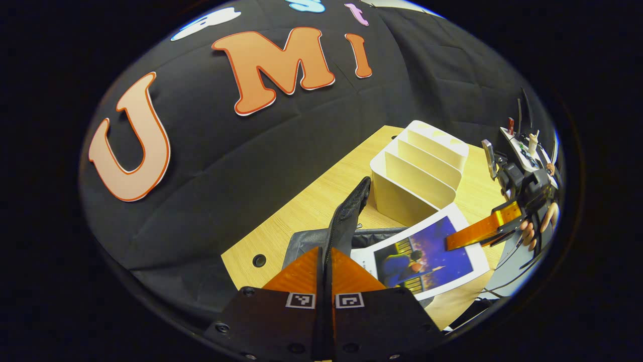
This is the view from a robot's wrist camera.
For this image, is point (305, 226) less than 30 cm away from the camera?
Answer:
No
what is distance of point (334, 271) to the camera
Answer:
About 9.5 cm
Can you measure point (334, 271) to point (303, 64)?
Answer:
About 55.5 cm
